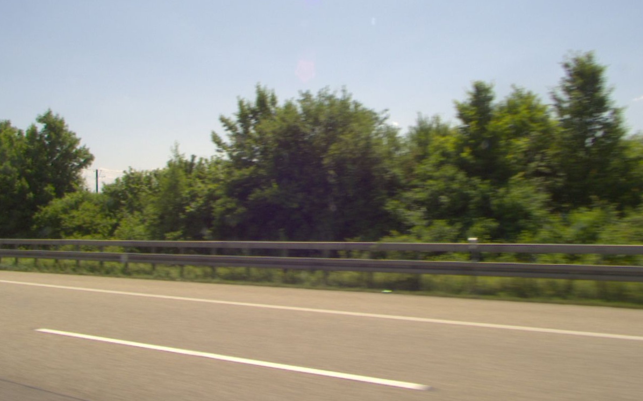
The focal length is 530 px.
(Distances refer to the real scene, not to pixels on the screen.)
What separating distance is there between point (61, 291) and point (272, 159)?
8.44 m

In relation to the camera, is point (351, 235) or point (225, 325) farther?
point (351, 235)

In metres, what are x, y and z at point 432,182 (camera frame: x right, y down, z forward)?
(3.71, -0.58, 18.17)

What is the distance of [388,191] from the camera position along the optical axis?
18031 millimetres

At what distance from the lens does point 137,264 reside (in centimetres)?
1777

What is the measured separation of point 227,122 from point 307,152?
5.34 m

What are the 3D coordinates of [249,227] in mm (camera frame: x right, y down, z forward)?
(-2707, 960, 19504)

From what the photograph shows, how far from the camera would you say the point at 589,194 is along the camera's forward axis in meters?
19.3

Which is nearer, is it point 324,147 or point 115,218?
point 324,147

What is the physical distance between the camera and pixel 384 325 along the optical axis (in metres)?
8.69

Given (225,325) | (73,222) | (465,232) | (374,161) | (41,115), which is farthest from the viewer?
(41,115)

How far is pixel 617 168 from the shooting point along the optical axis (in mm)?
17215

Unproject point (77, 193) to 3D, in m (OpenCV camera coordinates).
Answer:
(-13.67, -0.40, 28.73)

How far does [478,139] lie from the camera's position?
18549mm

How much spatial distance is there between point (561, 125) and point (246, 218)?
1106 cm

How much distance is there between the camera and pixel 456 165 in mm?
18076

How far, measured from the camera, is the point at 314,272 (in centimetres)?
1639

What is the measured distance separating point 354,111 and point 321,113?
1.25 metres

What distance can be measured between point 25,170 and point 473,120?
23088mm

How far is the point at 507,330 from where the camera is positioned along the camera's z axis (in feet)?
27.5

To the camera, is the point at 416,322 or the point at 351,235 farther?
the point at 351,235

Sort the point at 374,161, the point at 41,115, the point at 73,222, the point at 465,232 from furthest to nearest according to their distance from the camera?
the point at 41,115
the point at 73,222
the point at 374,161
the point at 465,232

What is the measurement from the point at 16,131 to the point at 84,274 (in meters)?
17.8
